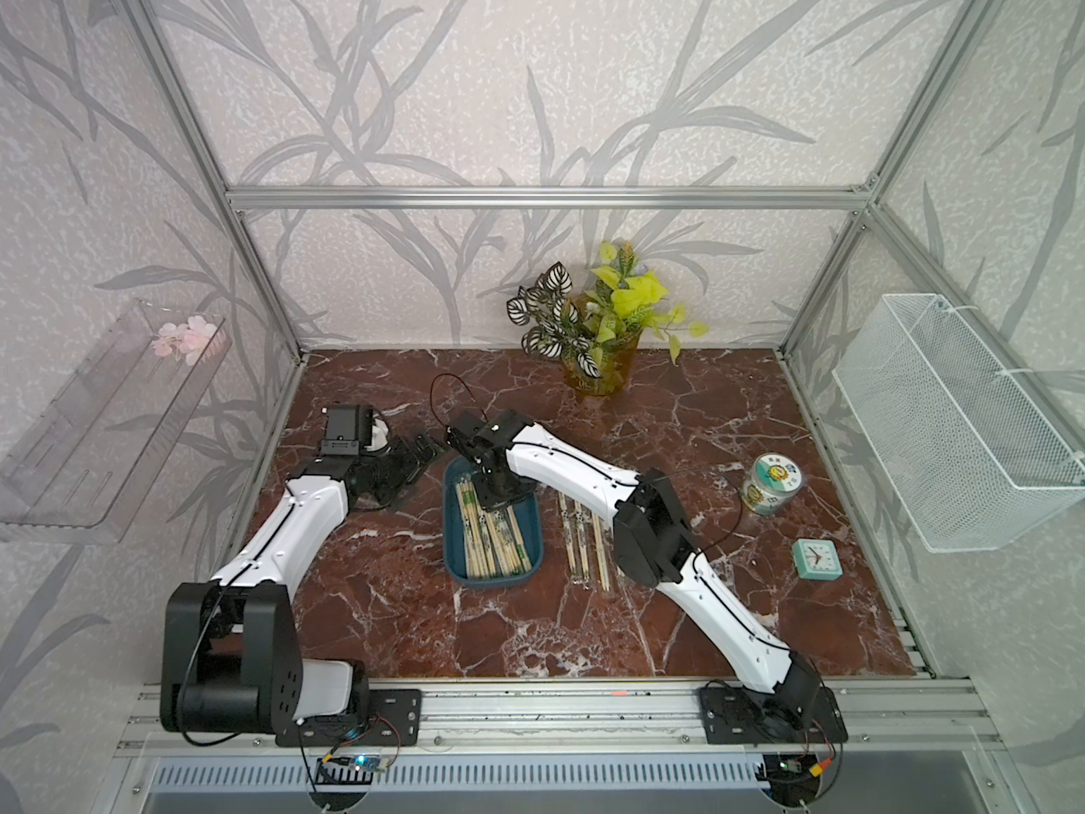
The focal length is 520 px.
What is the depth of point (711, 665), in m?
0.801
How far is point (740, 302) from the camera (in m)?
1.187
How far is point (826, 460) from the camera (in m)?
1.071
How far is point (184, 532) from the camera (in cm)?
87.9
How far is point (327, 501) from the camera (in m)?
0.578
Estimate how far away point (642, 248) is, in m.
1.072
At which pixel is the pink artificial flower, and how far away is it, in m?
(199, 341), 0.770 m
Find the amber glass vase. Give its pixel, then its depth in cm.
(612, 361), 118.4 cm
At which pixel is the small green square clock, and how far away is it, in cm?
(813, 560), 88.2 cm
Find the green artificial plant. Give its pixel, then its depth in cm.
(603, 327), 96.9 cm
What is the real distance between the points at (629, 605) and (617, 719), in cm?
16.4
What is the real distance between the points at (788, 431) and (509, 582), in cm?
65.8
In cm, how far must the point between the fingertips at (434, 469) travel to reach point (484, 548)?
16.7
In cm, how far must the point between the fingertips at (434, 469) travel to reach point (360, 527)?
20.0
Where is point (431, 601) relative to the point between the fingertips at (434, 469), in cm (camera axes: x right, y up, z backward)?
-0.2, -21.7, 1.7
